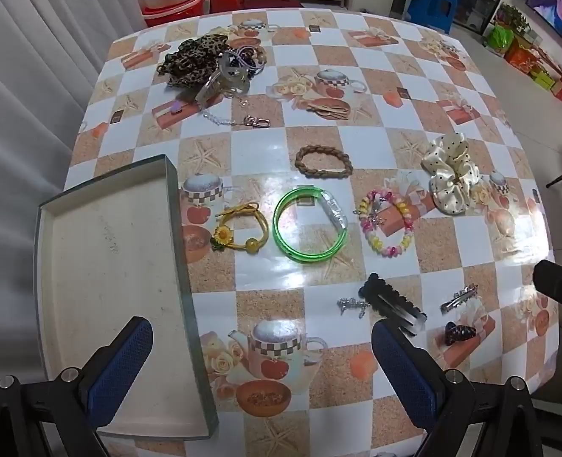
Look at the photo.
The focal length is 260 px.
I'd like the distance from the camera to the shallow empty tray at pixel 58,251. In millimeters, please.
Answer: Roughly 258 millimeters from the viewpoint.
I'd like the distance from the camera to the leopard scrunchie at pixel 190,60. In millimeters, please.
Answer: Roughly 295 millimeters from the viewpoint.
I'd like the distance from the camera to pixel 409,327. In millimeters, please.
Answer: Roughly 238 millimeters from the viewpoint.
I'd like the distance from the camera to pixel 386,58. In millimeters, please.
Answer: Roughly 366 millimeters from the viewpoint.
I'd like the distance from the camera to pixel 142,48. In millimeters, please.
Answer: Roughly 370 millimeters from the viewpoint.
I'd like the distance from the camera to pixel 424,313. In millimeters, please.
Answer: Roughly 246 millimeters from the viewpoint.
